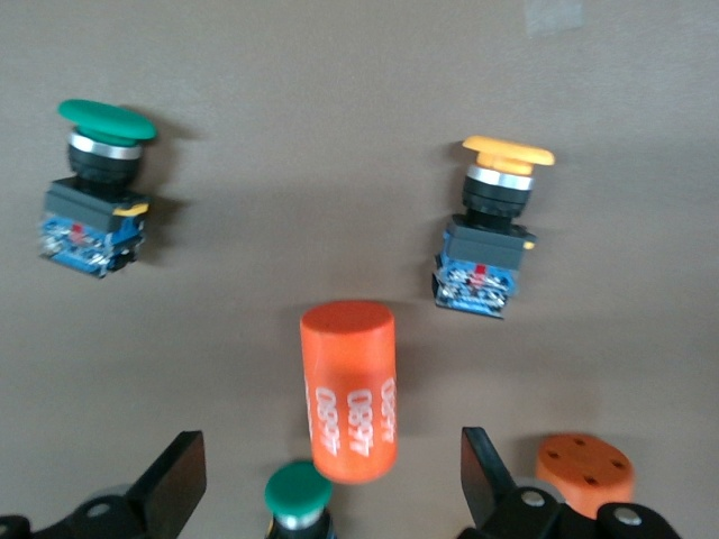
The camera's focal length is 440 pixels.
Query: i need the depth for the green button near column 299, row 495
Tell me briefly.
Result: Looks like 24.5 centimetres.
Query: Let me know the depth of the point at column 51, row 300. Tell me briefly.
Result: Roughly 25.1 centimetres.
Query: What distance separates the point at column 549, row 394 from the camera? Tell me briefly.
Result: Roughly 24.0 centimetres from the viewpoint.
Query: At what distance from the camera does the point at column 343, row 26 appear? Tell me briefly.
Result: Depth: 19.7 centimetres.
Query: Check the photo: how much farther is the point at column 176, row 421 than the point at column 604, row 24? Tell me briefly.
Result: Roughly 8.0 centimetres farther from the camera.
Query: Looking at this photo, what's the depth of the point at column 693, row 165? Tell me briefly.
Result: 20.0 centimetres.
